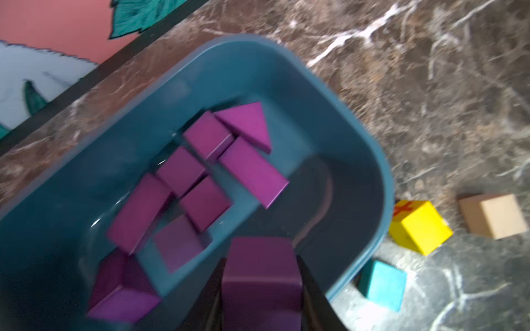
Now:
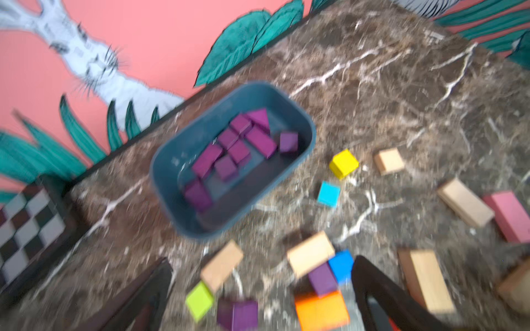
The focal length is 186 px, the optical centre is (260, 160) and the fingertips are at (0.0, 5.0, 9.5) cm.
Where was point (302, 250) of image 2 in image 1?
out of view
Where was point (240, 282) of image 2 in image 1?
out of view
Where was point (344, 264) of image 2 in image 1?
out of view
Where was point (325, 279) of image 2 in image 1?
out of view
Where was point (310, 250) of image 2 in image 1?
out of view
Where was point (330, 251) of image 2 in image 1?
out of view
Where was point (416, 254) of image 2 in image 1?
out of view
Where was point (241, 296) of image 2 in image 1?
out of view
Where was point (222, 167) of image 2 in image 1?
[168, 238]
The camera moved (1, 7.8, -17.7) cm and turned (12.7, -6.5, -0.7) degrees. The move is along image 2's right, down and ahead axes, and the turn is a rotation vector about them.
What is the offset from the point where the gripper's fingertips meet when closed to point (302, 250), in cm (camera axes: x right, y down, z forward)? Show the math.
In image 1: out of view, so can't triangulate
Depth ≈ 25.4 cm
Right of the camera ≈ 5.8 cm
Down from the camera ≈ 11.6 cm
Offset = (right, down, depth) - fingertips = (5.8, 11.6, 25.4) - (0.0, 5.0, 9.5) = (5.8, 6.6, 15.9) cm
Is that point where the fingertips would close? no
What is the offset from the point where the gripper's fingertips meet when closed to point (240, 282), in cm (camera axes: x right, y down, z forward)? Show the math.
In image 1: out of view, so can't triangulate
Depth ≈ 27.4 cm
Right of the camera ≈ -2.9 cm
Down from the camera ≈ 16.9 cm
Offset = (right, down, depth) - fingertips = (-2.9, 16.9, 27.4) - (0.0, 5.0, 9.5) = (-2.9, 11.9, 17.9) cm
Is that point where the fingertips would close? no
